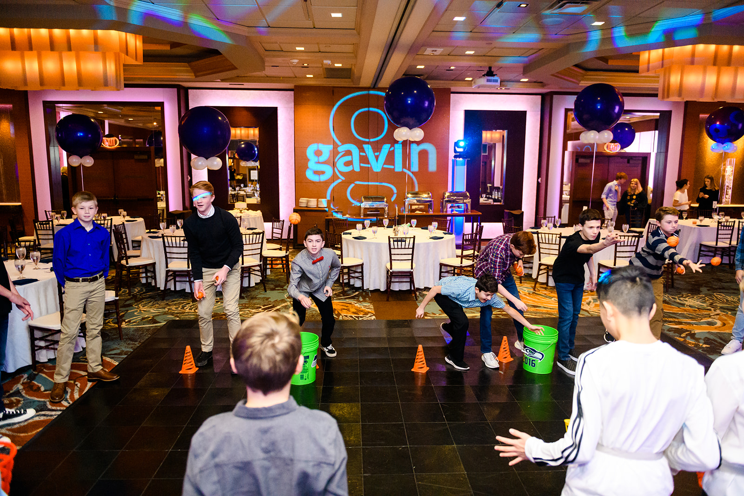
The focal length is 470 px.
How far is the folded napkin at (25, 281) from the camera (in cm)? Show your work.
Edges: (13, 283), (38, 279)
True span ≈ 24.0 cm
Span in the image = √((38 - 13)² + (283 - 279)²) = 25 px
Depth = focal length × true span / span in the image = 470 × 24.0 / 25 = 451.2 cm
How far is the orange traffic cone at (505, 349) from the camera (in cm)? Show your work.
Edges: (503, 336), (510, 361)
True span ≈ 25.4 cm
Span in the image = √((510 - 503)² + (361 - 336)²) = 26 px
Depth = focal length × true span / span in the image = 470 × 25.4 / 26 = 459.2 cm
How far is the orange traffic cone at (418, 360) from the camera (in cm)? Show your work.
Edges: (421, 345), (413, 371)
True span ≈ 25.5 cm
Span in the image = √((421 - 413)² + (371 - 345)²) = 27 px
Depth = focal length × true span / span in the image = 470 × 25.5 / 27 = 443.9 cm
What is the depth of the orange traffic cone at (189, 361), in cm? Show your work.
Edges: (189, 345), (182, 373)
True span ≈ 26.5 cm
Span in the image = √((189 - 182)² + (373 - 345)²) = 29 px
Depth = focal length × true span / span in the image = 470 × 26.5 / 29 = 429.5 cm
